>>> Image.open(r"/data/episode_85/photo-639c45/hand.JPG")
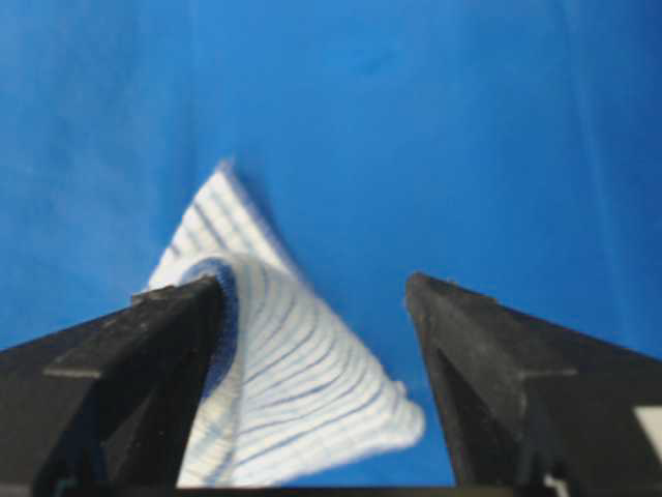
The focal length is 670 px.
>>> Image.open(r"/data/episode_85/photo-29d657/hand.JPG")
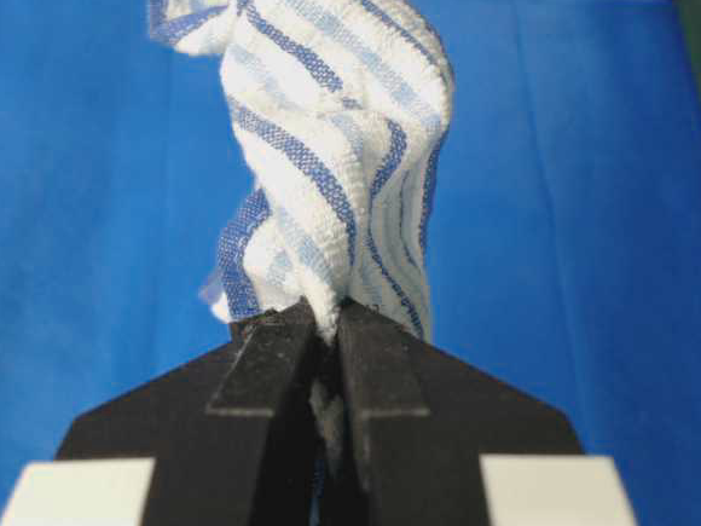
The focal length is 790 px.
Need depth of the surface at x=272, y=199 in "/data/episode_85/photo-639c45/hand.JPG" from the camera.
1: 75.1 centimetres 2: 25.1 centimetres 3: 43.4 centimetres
3: 43.4 centimetres
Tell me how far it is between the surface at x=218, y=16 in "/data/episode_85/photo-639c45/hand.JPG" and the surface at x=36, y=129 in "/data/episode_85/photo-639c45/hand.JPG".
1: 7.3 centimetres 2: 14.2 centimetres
2: 14.2 centimetres
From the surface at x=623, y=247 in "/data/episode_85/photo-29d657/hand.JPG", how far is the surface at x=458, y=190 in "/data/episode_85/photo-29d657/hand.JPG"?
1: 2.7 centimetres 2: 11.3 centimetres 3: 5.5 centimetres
2: 11.3 centimetres
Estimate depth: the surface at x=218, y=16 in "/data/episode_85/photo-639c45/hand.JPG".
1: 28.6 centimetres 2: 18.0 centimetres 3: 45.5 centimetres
3: 45.5 centimetres
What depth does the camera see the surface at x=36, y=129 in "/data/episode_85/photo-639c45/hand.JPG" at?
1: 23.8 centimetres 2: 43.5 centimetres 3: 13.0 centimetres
2: 43.5 centimetres
